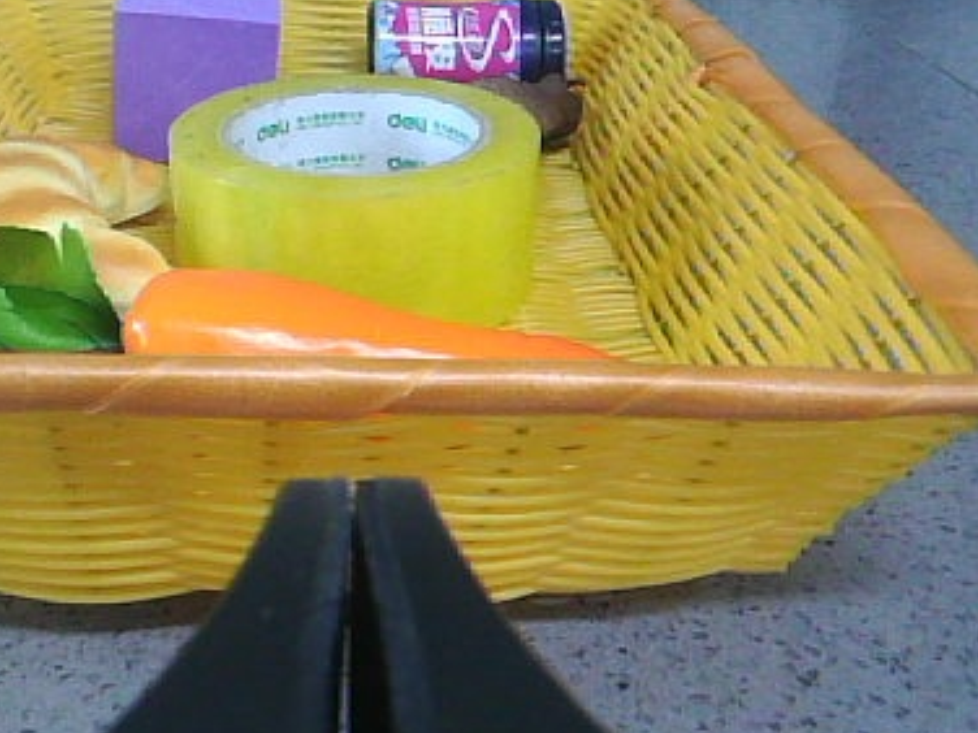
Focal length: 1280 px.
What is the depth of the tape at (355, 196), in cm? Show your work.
Actual size ~ 10.5 cm
Edge pixels: (173, 155), (538, 216)
Apparent size = sqrt((538 - 173)**2 + (216 - 155)**2) = 370 px
Depth = focal length * actual size / apparent size = 1280 * 10.5 / 370 = 36.3 cm
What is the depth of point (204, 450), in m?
0.230
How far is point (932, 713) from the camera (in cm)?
25.3
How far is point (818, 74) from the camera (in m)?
0.619
